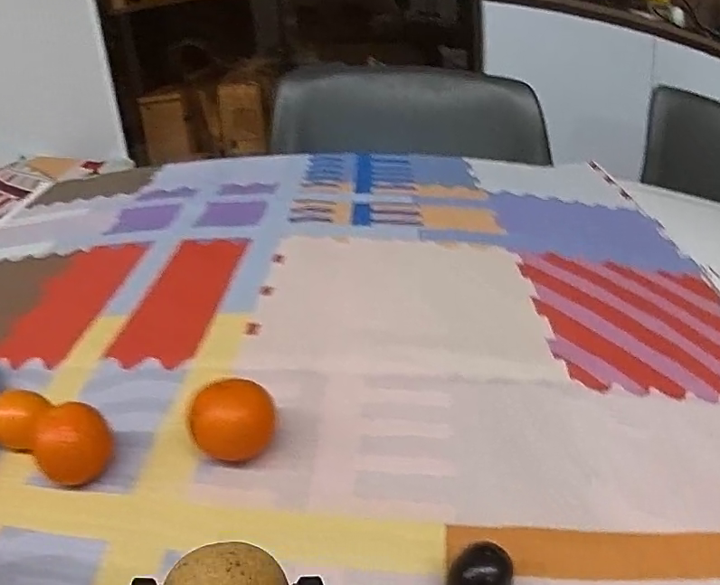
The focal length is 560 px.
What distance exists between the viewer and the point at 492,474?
24.1 centimetres

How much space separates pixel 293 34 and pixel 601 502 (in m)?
1.240

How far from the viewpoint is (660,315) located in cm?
38.0

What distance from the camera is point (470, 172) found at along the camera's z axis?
2.089ft

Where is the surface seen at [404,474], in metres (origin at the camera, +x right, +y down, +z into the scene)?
(0.021, 0.079, 0.239)

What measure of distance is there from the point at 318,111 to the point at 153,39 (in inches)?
31.88

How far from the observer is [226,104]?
1.331m

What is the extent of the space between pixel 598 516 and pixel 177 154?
134.9 centimetres

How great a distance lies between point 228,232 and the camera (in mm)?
472

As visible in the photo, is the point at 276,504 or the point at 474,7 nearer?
the point at 276,504

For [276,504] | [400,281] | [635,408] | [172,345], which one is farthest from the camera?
[400,281]

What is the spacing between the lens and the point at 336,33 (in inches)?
49.20

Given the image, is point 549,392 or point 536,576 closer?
point 536,576

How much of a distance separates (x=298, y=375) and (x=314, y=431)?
0.045m

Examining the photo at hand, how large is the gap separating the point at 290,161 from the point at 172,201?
16.5 cm

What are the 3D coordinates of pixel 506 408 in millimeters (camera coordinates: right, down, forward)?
(77, 56, 281)

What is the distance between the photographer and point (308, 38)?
1253 mm

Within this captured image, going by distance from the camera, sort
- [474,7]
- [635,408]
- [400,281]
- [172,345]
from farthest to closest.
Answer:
1. [474,7]
2. [400,281]
3. [172,345]
4. [635,408]

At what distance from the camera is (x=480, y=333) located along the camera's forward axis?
340 millimetres

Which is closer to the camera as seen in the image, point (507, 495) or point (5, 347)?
point (507, 495)

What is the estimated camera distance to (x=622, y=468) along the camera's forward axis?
0.247 m

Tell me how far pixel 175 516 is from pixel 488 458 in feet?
0.476

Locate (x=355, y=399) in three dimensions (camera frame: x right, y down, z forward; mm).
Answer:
(-2, 54, 282)
